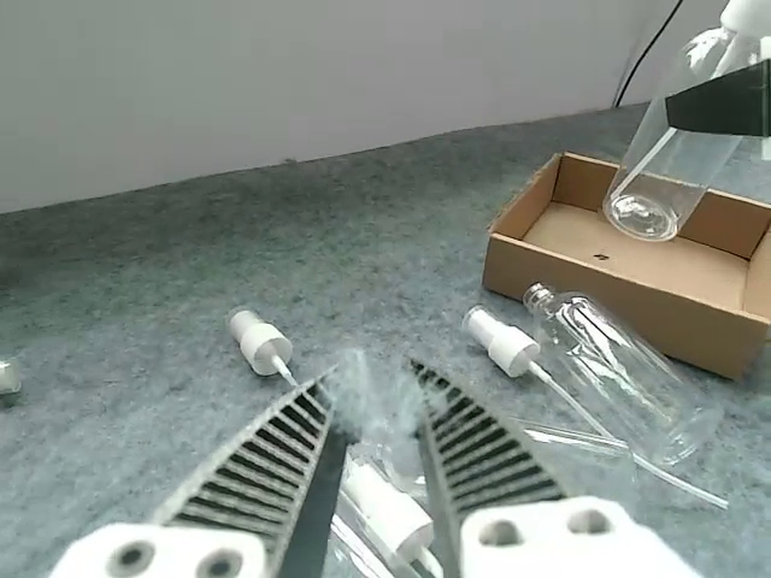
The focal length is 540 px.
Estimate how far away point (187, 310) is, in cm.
32.5
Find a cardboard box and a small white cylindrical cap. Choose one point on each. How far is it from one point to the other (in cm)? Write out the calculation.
Cardboard box: at (702, 316), depth ≈ 28.4 cm
Small white cylindrical cap: at (510, 346), depth ≈ 28.4 cm
Offset across the image ≈ 10.1 cm
Depth offset = 28.4 - 28.4 = 0.0 cm
Straight-line distance = sqrt(offset across the image^2 + depth offset^2) = sqrt(10.1^2 + 0.0^2) = 10.1 cm
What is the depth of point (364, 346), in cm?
30.6
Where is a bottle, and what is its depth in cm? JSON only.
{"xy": [617, 376], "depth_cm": 29.3}
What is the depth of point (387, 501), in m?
0.212
